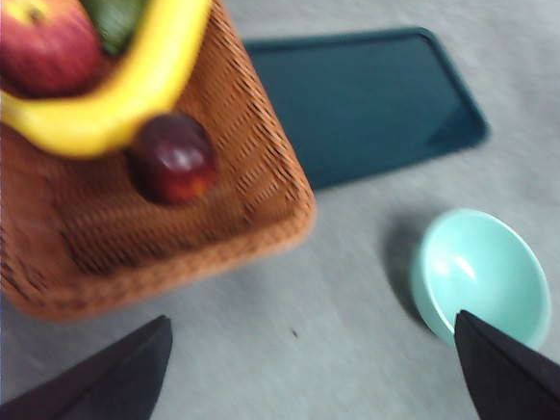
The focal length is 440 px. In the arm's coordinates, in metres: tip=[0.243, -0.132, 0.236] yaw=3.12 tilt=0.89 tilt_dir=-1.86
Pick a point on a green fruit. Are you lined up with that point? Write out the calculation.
Green fruit: pixel (114, 13)
Where the gripper would land if lowered straight down: (222, 403)
Offset right in the image ≈ -0.113 m
Offset up in the image ≈ 0.258 m
Image right, in the arm's axes = (cos(yaw), sin(yaw)) = (cos(3.12), sin(3.12)) = (-1.000, 0.022)
Image up, in the arm's axes = (-sin(yaw), cos(yaw)) = (-0.022, -1.000)
Move = offset right × image right + offset up × image up = -0.113 × (-1.000, 0.022) + 0.258 × (-0.022, -1.000) = (0.107, -0.260) m
Target = tip + move = (0.243, -0.132) + (0.107, -0.260) = (0.350, -0.392) m
Length of the move = √(0.107² + (-0.260)²) = 0.281 m
Lined up (within 0.02 m)? 0.281 ≥ 0.02, so no
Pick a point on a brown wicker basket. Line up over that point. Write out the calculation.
Brown wicker basket: pixel (245, 181)
Where the gripper would land if lowered straight down: (222, 403)
Offset right in the image ≈ -0.001 m
Offset up in the image ≈ 0.161 m
Image right, in the arm's axes = (cos(yaw), sin(yaw)) = (cos(3.12), sin(3.12)) = (-1.000, 0.022)
Image up, in the arm's axes = (-sin(yaw), cos(yaw)) = (-0.022, -1.000)
Move = offset right × image right + offset up × image up = -0.001 × (-1.000, 0.022) + 0.161 × (-0.022, -1.000) = (-0.003, -0.161) m
Target = tip + move = (0.243, -0.132) + (-0.003, -0.161) = (0.240, -0.293) m
Length of the move = √((-0.003)² + (-0.161)²) = 0.161 m
Lined up to begin with (within 0.02 m)? 0.161 ≥ 0.02, so no
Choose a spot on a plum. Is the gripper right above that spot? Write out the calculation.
Plum: pixel (173, 159)
Where the gripper would land if lowered straight down: (222, 403)
Offset right in the image ≈ -0.055 m
Offset up in the image ≈ 0.139 m
Image right, in the arm's axes = (cos(yaw), sin(yaw)) = (cos(3.12), sin(3.12)) = (-1.000, 0.022)
Image up, in the arm's axes = (-sin(yaw), cos(yaw)) = (-0.022, -1.000)
Move = offset right × image right + offset up × image up = -0.055 × (-1.000, 0.022) + 0.139 × (-0.022, -1.000) = (0.052, -0.140) m
Target = tip + move = (0.243, -0.132) + (0.052, -0.140) = (0.295, -0.272) m
Length of the move = √(0.052² + (-0.140)²) = 0.149 m
Lined up (within 0.02 m)? 0.149 ≥ 0.02, so no
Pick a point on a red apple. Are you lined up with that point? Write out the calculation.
Red apple: pixel (46, 41)
Where the gripper would land if lowered straight down: (222, 403)
Offset right in the image ≈ -0.141 m
Offset up in the image ≈ 0.201 m
Image right, in the arm's axes = (cos(yaw), sin(yaw)) = (cos(3.12), sin(3.12)) = (-1.000, 0.022)
Image up, in the arm's axes = (-sin(yaw), cos(yaw)) = (-0.022, -1.000)
Move = offset right × image right + offset up × image up = -0.141 × (-1.000, 0.022) + 0.201 × (-0.022, -1.000) = (0.137, -0.204) m
Target = tip + move = (0.243, -0.132) + (0.137, -0.204) = (0.380, -0.336) m
Length of the move = √(0.137² + (-0.204)²) = 0.246 m
Lined up (within 0.02 m)? 0.246 ≥ 0.02, so no
